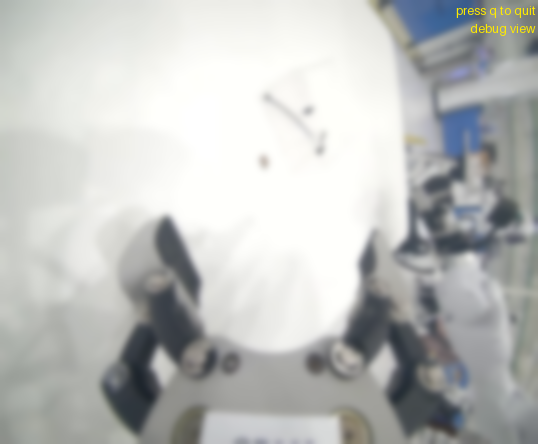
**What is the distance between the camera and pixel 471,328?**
The depth of pixel 471,328 is 34.6 cm.

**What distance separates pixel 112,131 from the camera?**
The range from the camera to pixel 112,131 is 11.9 cm.

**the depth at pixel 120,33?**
The estimated depth of pixel 120,33 from the camera is 11.9 cm.

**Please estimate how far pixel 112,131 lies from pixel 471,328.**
The segment joining pixel 112,131 and pixel 471,328 has a length of 58.1 cm.

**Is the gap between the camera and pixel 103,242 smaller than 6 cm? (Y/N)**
N

